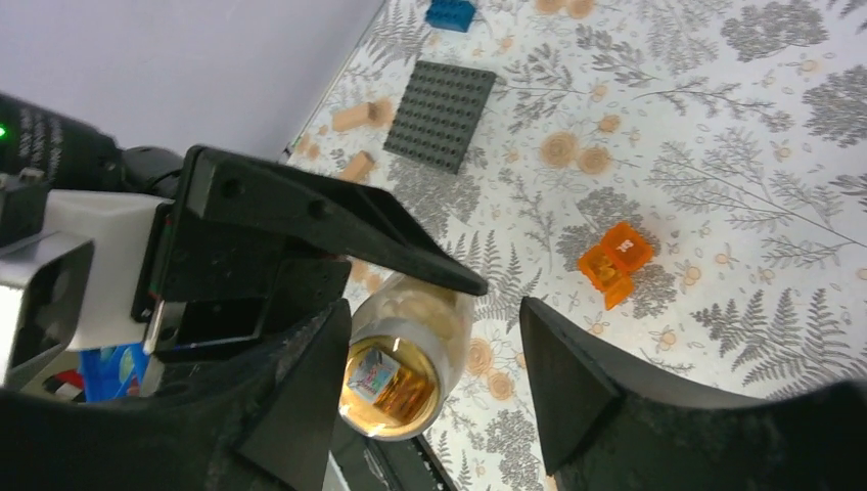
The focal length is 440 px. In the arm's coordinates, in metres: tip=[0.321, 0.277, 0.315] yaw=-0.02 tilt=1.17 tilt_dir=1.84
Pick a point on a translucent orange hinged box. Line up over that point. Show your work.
Translucent orange hinged box: at (615, 258)
Where the gripper would land: (633, 325)
Error right in the image ≈ -0.004 m
Error up in the image ≈ 0.059 m
Image right, in the arm's axes = (cos(yaw), sin(yaw)) = (cos(-0.02), sin(-0.02)) = (1.000, -0.020)
Image up, in the arm's axes = (-sin(yaw), cos(yaw)) = (0.020, 1.000)
Move = error right · image right + error up · image up = -0.004 · (1.000, -0.020) + 0.059 · (0.020, 1.000) = (-0.003, 0.059) m
New position = tip + move = (0.321, 0.277) + (-0.003, 0.059) = (0.318, 0.336) m
Length of the move = √((-0.003)² + 0.059²) = 0.059 m
Lined up already (within 0.02 m)? 0.059 ≥ 0.02, so no
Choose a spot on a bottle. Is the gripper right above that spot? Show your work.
Bottle: at (413, 319)
Where the gripper would land: (633, 325)
Error right in the image ≈ -0.016 m
Error up in the image ≈ -0.004 m
Image right, in the arm's axes = (cos(yaw), sin(yaw)) = (cos(-0.02), sin(-0.02)) = (1.000, -0.020)
Image up, in the arm's axes = (-sin(yaw), cos(yaw)) = (0.020, 1.000)
Move = error right · image right + error up · image up = -0.016 · (1.000, -0.020) + (-0.004) · (0.020, 1.000) = (-0.016, -0.004) m
New position = tip + move = (0.321, 0.277) + (-0.016, -0.004) = (0.305, 0.273) m
Length of the move = √((-0.016)² + (-0.004)²) = 0.016 m
Lined up (within 0.02 m)? 0.016 < 0.02, so yes
